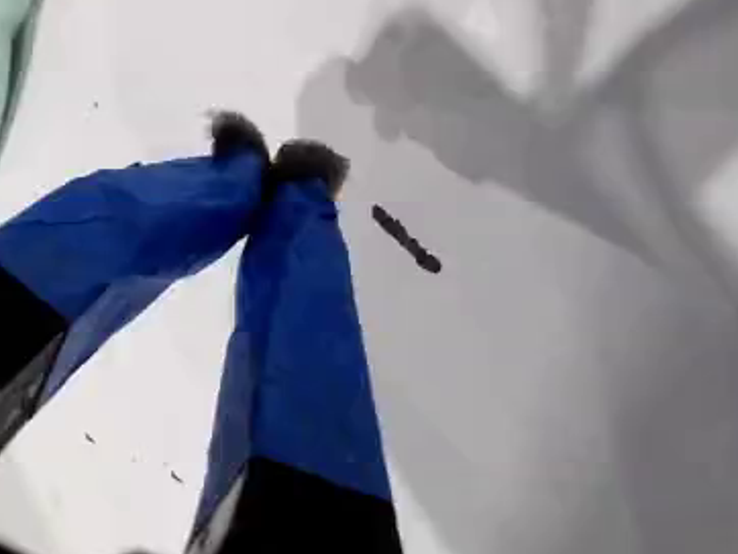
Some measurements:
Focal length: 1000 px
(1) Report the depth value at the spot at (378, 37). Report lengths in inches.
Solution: 6.4 inches.
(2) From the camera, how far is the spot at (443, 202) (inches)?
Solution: Looks like 6.4 inches.
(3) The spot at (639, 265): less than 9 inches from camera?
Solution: Yes.
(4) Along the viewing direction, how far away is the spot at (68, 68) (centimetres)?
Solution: Estimated at 22.3 centimetres.
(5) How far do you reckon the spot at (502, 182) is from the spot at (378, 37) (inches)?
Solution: I'd say 1.2 inches.
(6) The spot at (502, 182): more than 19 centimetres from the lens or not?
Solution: No.
